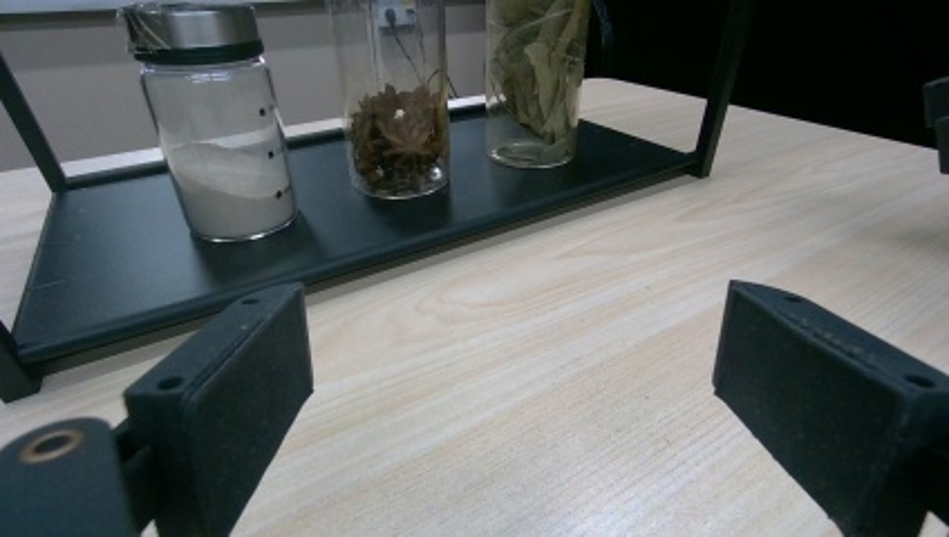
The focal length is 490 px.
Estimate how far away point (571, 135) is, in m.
0.34
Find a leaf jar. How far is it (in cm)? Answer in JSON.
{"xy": [536, 27], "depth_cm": 28.8}
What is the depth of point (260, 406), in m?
0.08
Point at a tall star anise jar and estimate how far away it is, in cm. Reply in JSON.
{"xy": [390, 30], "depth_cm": 24.8}
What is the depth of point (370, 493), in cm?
14.1
